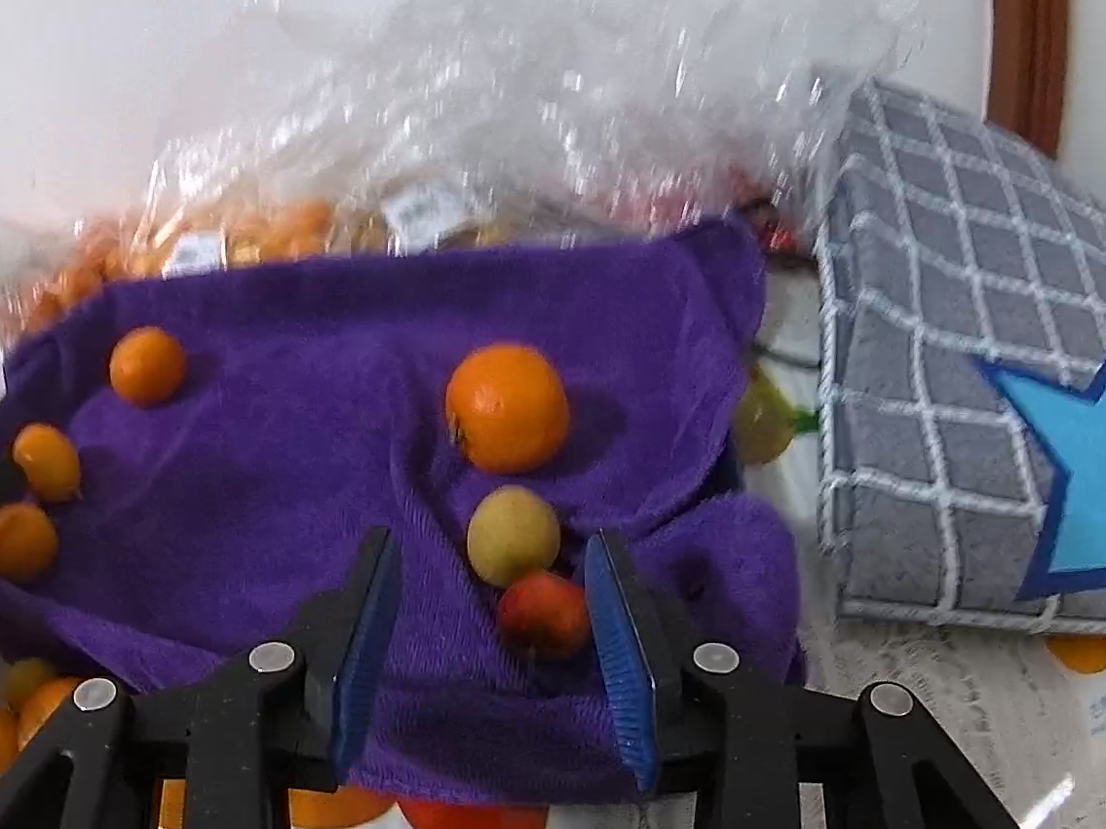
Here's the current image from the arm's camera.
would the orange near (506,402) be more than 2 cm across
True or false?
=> True.
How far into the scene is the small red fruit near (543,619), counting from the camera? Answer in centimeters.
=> 13.6 cm.
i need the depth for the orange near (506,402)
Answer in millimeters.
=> 183 mm.
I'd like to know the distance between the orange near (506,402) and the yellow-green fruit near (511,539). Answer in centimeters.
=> 4.4 cm.
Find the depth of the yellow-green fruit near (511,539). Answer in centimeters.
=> 15.9 cm.
